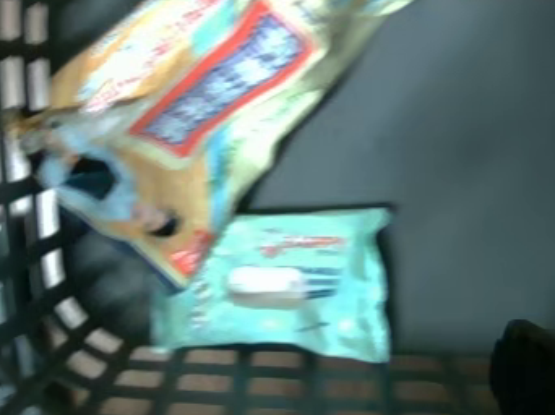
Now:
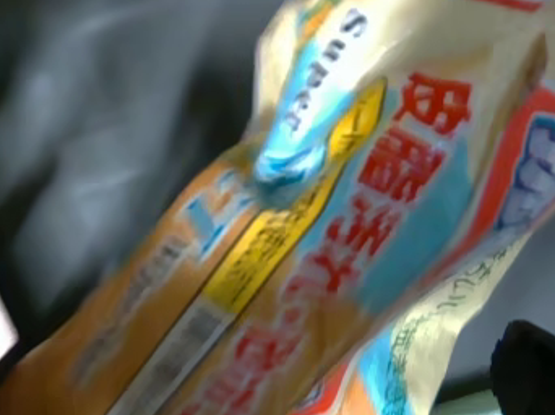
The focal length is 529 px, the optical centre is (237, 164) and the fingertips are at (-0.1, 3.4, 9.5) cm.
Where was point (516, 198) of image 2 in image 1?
[260, 44]
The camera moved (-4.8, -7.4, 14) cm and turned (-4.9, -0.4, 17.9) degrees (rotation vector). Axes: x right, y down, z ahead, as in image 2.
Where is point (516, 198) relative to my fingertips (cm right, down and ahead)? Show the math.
Match in image 1: (260, 44)
Lens distortion: small
Corrected for the turn = (260, 44) rotated by (4.9, 0.4, -17.9) degrees = (218, -6)
Parallax in x = 218 - 516 = -298 px
Pixels from centre = 218 - 237 = -19 px
Depth = (focal length * move right - pixels from centre * move ahead) / parallax = (529 * (-4.8) - (-19) * 14) / (-298) = (-2539.2 - (-266)) / (-298) = -2273.2 / (-298) = 7.6 cm
Right of the camera = (x - centre x) * depth / focal length = (516 - 237) * 7.6 / 529 = 4.0 cm
Down from the camera = (y - centre y) * depth / focal length = (198 - 164) * 7.6 / 529 = 0.5 cm
Offset = (right, down, depth) - fingertips = (4.0, 0.5, 7.6) - (-0.1, 3.4, 9.5) = (4.1, -2.9, -1.9) cm
Between the fingers? no
